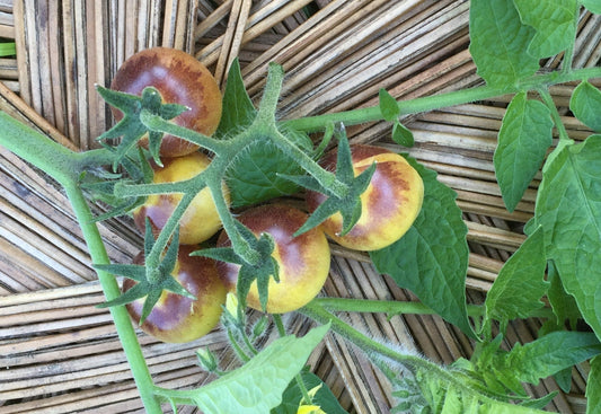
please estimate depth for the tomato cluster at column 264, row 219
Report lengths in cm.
30.8
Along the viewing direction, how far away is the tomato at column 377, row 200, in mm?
300
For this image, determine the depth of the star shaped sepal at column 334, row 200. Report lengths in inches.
10.5
